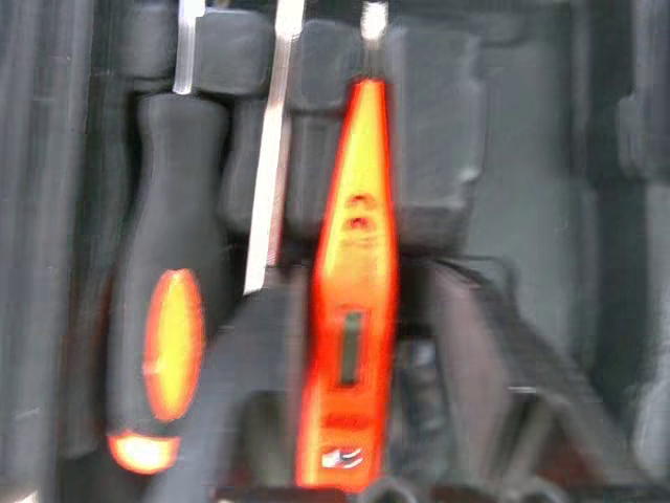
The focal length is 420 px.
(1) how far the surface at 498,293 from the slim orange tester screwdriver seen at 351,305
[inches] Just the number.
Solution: 1.2
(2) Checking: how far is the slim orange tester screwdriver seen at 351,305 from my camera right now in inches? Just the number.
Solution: 3.5
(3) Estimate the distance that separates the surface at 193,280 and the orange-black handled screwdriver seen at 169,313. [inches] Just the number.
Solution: 0.3
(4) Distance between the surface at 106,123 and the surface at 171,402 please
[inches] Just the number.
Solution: 2.5
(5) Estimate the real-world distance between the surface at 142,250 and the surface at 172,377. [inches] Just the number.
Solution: 1.1
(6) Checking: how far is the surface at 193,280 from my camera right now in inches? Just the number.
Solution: 3.4
